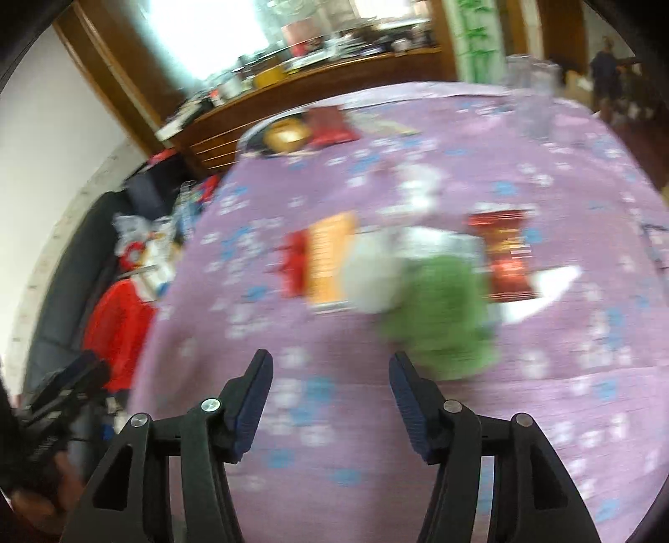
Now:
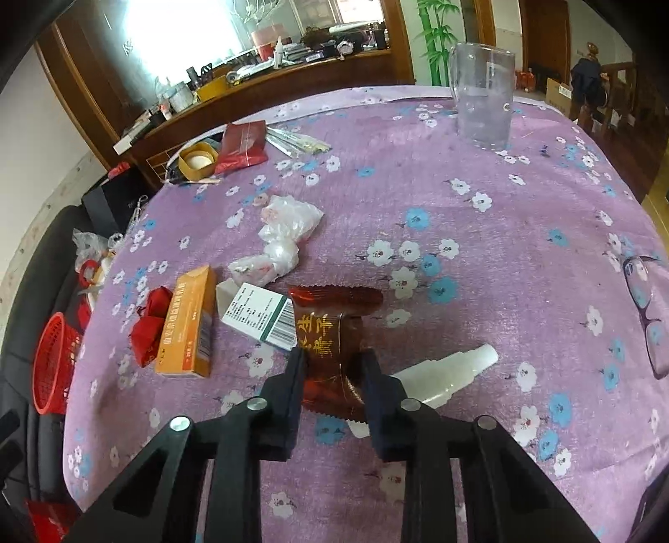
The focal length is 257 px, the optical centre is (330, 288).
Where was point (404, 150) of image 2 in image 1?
[477, 138]
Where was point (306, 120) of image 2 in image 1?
[380, 107]
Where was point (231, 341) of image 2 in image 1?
hidden
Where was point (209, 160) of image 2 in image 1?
[299, 135]
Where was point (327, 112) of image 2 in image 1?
[398, 102]
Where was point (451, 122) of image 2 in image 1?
[507, 117]
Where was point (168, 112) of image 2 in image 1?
[219, 98]
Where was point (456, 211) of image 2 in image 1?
[528, 185]
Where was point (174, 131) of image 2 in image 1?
[222, 118]
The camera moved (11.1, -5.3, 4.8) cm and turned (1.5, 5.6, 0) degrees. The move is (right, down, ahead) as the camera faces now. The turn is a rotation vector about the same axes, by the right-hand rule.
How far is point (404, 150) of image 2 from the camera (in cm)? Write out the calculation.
Match in image 1: (477, 138)
Lens distortion: too large to triangulate
Depth ≈ 28.9 cm
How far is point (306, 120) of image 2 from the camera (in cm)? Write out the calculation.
Match in image 1: (380, 107)
Lens distortion: too large to triangulate
Depth ≈ 42.1 cm
